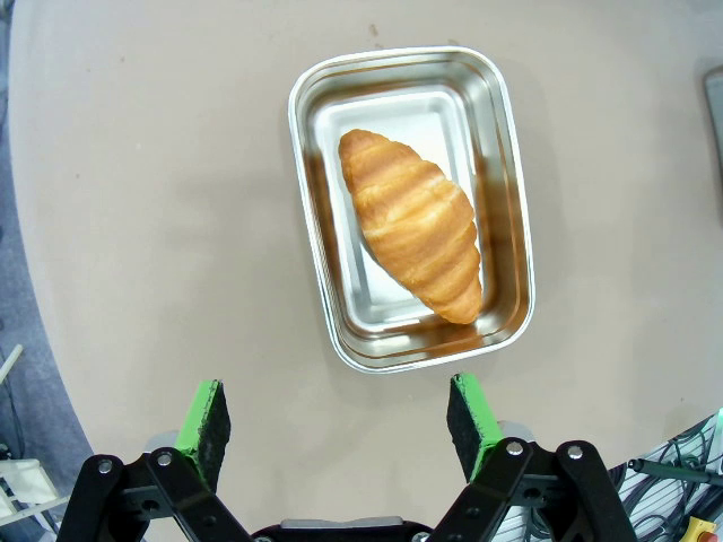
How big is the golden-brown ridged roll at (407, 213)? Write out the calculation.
Physical size ≈ 13.5 cm
Edge pixels: (339, 145), (480, 286)
Size in pixels = √((480 − 339)² + (286 − 145)²) = 199 px
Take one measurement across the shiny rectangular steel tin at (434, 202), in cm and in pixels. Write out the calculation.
Physical size ≈ 13.9 cm
Edge pixels: (307, 224), (523, 188)
Size in pixels = √((523 − 307)² + (224 − 188)²) = 219 px
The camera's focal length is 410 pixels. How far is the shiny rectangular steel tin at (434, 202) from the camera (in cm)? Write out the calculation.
Distance = focal length × physical size ÷ size in pixels = 410 × 13.9 ÷ 219 = 26.0 cm
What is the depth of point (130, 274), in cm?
28.2
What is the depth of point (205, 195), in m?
0.274
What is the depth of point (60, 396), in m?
1.233
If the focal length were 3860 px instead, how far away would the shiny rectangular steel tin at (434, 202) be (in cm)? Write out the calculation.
Distance = focal length × physical size ÷ size in pixels = 3860 × 13.9 ÷ 219 = 245.0 cm
